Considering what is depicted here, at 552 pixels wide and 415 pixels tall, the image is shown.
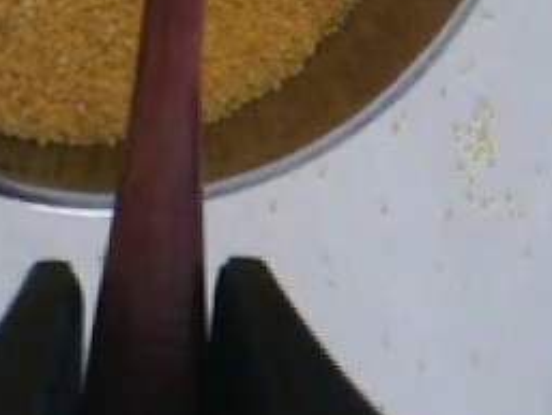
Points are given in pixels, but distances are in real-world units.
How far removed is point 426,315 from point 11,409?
7.88 inches

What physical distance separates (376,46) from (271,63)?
0.018m

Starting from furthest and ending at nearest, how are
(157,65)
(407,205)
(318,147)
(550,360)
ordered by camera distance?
(550,360)
(407,205)
(318,147)
(157,65)

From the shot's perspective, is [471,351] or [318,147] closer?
[318,147]

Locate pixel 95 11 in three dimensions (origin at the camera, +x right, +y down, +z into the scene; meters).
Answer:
(-0.028, -0.030, 0.162)

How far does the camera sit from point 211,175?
0.162m

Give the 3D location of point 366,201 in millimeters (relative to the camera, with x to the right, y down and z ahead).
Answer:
(21, -2, 258)

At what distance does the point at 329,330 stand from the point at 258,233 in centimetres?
3.3

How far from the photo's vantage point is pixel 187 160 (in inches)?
4.08

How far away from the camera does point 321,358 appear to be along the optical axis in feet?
0.322

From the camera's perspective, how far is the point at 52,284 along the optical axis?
108 mm

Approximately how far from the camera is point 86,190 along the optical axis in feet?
0.495

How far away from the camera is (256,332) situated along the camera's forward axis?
101 mm

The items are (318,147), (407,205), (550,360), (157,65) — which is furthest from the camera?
(550,360)

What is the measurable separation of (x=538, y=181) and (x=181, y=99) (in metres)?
0.197

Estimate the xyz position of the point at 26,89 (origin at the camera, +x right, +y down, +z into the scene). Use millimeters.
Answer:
(-38, -18, 157)

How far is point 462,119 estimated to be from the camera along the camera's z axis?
268 millimetres

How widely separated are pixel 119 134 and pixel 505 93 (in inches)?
5.36

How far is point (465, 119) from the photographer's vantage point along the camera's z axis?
26.9 cm

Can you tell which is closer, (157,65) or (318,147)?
(157,65)

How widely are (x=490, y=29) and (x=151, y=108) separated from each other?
17.7 centimetres

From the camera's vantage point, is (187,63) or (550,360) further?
(550,360)

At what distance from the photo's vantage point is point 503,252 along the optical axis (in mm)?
286
